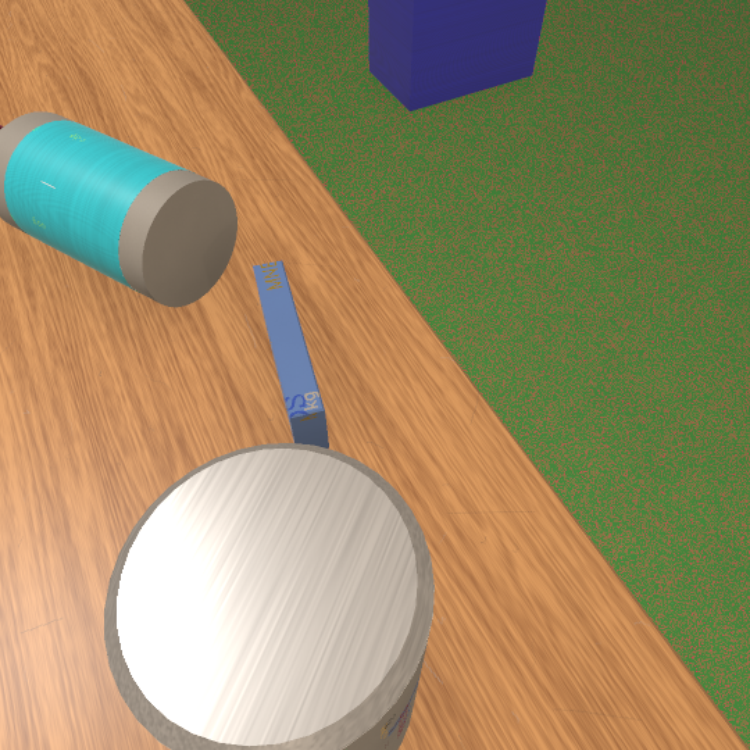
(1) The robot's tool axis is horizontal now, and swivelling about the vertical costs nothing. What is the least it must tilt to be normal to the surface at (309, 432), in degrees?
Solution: 0°
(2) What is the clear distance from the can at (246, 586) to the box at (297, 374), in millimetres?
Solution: 57 millimeters
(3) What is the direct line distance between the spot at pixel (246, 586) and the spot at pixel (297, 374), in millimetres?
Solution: 141 millimeters
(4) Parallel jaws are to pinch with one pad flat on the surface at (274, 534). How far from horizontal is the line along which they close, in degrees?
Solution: 90°
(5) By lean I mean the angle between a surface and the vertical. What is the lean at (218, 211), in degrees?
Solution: 0°
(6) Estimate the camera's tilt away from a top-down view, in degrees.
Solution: 37°
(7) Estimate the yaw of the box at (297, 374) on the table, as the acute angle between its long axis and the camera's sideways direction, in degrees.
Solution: 74°
